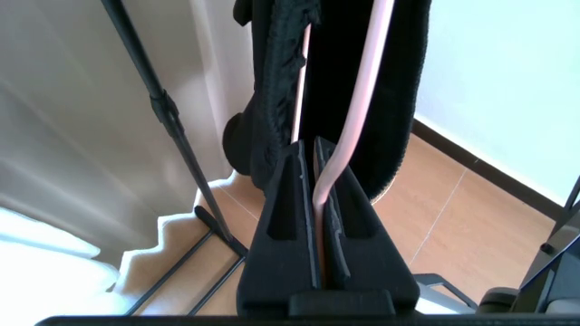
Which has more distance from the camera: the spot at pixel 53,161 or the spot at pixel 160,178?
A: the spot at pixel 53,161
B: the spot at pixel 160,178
B
